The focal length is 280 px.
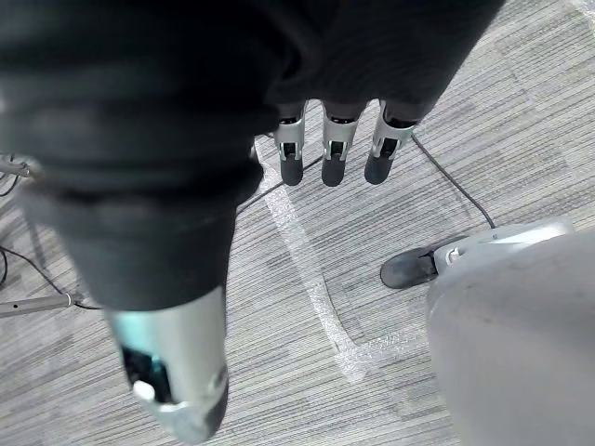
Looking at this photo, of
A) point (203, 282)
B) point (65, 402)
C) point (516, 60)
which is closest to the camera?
point (203, 282)

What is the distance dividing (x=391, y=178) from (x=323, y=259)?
22.6 cm

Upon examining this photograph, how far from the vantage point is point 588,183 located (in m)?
0.49

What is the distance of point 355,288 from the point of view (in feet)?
2.00

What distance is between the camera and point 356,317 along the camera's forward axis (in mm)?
608

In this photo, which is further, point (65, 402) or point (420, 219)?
point (65, 402)

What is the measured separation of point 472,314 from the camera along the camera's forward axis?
0.570 feet

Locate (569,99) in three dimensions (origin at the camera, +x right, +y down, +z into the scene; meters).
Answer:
(0.511, -0.246, 0.502)

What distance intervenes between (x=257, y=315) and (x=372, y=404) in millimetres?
307

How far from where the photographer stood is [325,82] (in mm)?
74

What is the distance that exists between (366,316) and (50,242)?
0.88m

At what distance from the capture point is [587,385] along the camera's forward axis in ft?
0.33

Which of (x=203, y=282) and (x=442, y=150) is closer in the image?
(x=203, y=282)

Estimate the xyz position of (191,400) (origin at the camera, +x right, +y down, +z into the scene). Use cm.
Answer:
(-2.1, 3.6, 6.0)

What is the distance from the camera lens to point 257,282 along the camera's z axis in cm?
66.7

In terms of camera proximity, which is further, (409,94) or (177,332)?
(409,94)

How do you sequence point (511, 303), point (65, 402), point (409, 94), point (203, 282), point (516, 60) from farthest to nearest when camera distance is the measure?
point (65, 402), point (516, 60), point (511, 303), point (409, 94), point (203, 282)

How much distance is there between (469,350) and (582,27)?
70.9cm

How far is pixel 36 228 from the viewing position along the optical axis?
31.82 inches

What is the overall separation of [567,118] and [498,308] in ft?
1.91

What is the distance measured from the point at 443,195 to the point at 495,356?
1.581ft

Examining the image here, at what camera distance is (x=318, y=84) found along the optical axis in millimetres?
73

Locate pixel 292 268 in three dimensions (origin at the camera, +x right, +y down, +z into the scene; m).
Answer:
(0.005, 0.081, 0.648)
